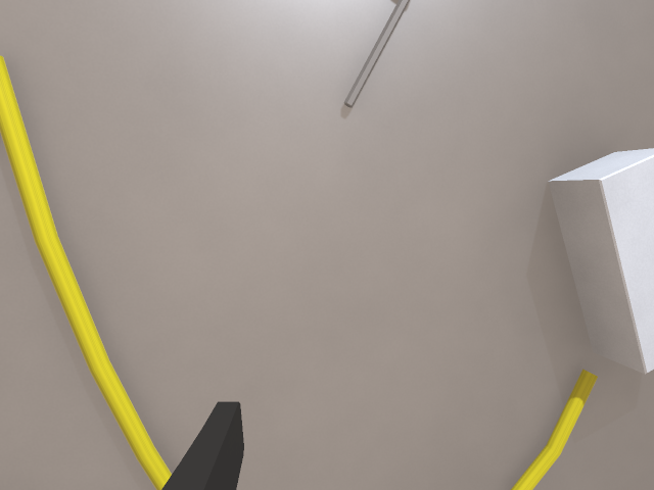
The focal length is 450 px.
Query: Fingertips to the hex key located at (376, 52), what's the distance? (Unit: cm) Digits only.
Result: 12.6
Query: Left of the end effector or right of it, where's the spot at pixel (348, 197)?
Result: left
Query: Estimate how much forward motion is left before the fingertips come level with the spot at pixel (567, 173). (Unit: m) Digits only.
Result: 0.098
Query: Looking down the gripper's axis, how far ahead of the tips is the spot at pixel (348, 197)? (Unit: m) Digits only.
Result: 0.073
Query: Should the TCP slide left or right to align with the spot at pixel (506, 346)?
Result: right
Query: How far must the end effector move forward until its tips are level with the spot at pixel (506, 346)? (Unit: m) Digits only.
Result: 0.079
